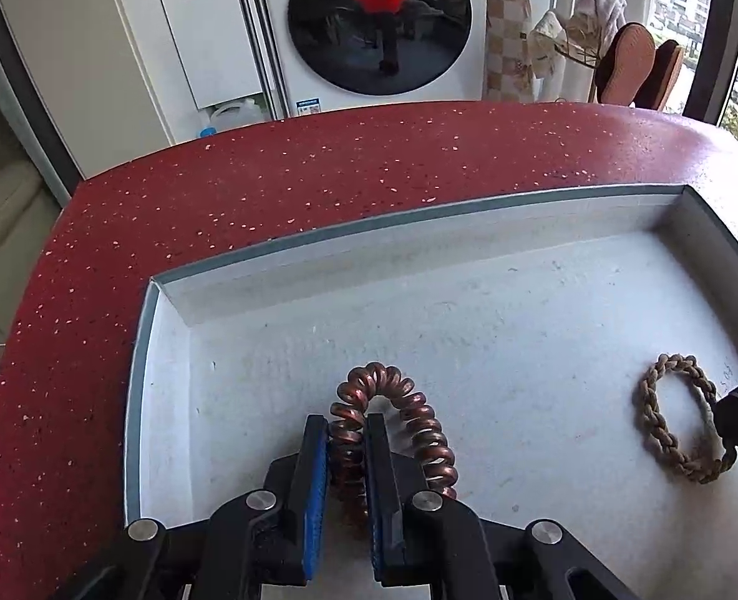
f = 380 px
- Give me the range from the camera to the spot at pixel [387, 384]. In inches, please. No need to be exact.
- 5 in
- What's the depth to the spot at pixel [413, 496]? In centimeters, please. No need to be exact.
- 7 cm
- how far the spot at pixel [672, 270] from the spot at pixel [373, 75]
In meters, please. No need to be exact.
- 1.03 m
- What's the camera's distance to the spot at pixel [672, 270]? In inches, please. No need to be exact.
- 7 in
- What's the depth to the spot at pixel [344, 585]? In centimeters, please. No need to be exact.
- 10 cm
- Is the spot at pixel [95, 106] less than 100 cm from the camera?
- yes
